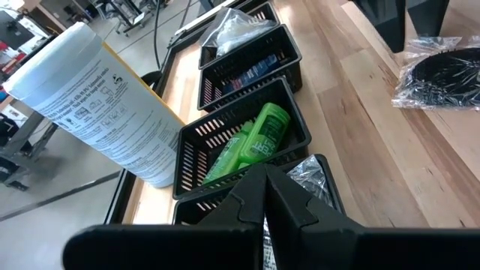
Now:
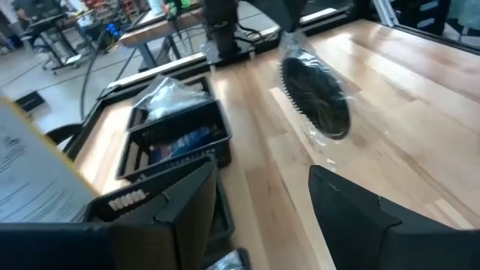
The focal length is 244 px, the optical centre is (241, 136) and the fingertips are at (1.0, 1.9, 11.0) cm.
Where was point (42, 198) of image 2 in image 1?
[147, 125]
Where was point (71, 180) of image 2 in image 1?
[163, 111]
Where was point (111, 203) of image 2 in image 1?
[197, 129]
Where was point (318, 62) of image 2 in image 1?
out of view
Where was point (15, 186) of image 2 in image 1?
[127, 115]
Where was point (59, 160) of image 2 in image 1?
[152, 94]
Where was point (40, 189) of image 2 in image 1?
[144, 118]
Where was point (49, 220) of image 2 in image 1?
[154, 142]
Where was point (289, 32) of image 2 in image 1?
out of view
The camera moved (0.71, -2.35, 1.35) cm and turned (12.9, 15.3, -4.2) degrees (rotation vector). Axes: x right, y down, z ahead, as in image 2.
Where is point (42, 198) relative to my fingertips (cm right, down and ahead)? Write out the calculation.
Same point in image 1: (147, 125)
Lens distortion: small
With the camera's turn undone = (147, 125) rotated by (-12.9, -15.3, 4.2) degrees = (58, 173)
Disparity in y = 173 − 198 = -25 px
Pixels from centre = 173 − 136 = 37 px
Depth = (focal length × move down − pixels from centre × move ahead) / disparity = (244 × (-2.35) − 37 × 1.35) / (-25) = (-573.4 − 49.95) / (-25) = -623.35 / (-25) = 24.9 cm
Right of the camera ≈ -20.7 cm
Down from the camera ≈ 6.4 cm
From the fingertips = (right, down, depth) − fingertips = (-20.7, 6.4, 24.9) − (1.0, 1.9, 11.0) = (-21.7, 4.5, 13.9) cm
Would closing now pinch that exact spot? no
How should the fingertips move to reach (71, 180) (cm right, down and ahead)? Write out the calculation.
Same point in image 1: (163, 111)
Lens distortion: small
With the camera's turn undone = (163, 111) rotated by (-12.9, -15.3, 4.2) degrees = (83, 158)
Disparity in y = 158 − 180 = -22 px
Pixels from centre = 158 − 136 = 22 px
Depth = (focal length × move down − pixels from centre × move ahead) / disparity = (244 × (-2.35) − 22 × 1.35) / (-22) = (-573.4 − 29.7) / (-22) = -603.1 / (-22) = 27.4 cm
Right of the camera ≈ -19.4 cm
Down from the camera ≈ 4.9 cm
From the fingertips = (right, down, depth) − fingertips = (-19.4, 4.9, 27.4) − (1.0, 1.9, 11.0) = (-20.4, 3.0, 16.4) cm
Would closing now pinch that exact spot? no
